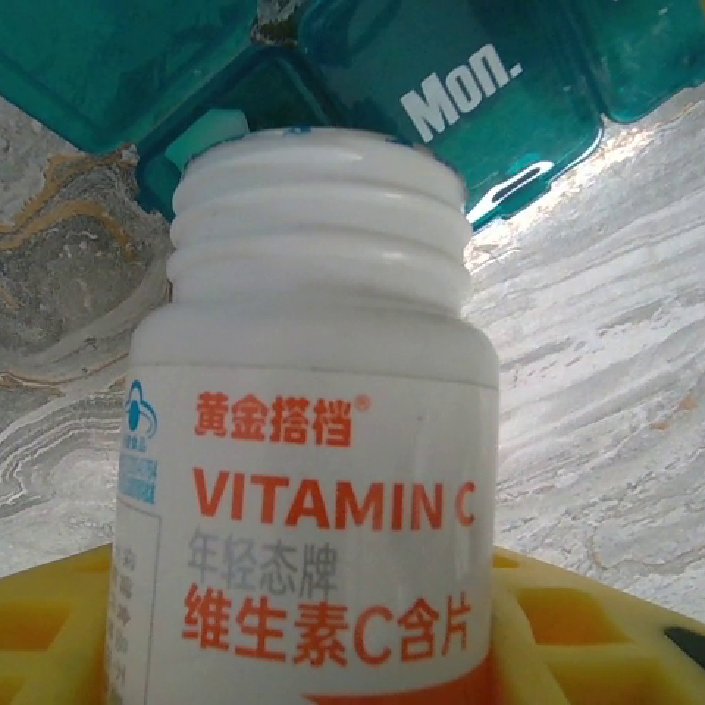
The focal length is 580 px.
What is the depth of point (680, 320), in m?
0.124
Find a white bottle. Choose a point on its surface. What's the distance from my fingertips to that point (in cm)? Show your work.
Where the fingertips would meet: at (287, 570), depth ≈ 9.3 cm
White bottle: at (309, 469), depth ≈ 5.6 cm
Ahead = object depth - fingertip depth = 5.6 - 9.3 = -3.7 cm
Right of the fingertips ≈ 0.2 cm
Down from the fingertips ≈ -2.4 cm
Straight-line distance = sqrt(ahead^2 + right^2 + down^2) = sqrt((-3.7)^2 + 0.2^2 + (-2.4)^2) = 4.4 cm
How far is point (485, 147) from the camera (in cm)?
7.9
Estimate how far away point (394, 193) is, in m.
0.062
